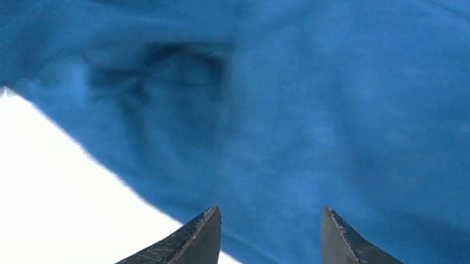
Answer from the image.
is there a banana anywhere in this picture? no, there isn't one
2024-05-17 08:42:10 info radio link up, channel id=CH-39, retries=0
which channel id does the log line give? the log line gives the channel id as CH-39.
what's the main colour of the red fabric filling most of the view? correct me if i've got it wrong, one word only blue
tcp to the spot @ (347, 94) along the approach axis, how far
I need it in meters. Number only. 0.085
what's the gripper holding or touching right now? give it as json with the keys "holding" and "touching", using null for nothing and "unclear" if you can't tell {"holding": null, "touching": "unclear"}
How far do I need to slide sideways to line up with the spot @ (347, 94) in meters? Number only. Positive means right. 0.042
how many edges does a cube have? a cube has 12 edges.
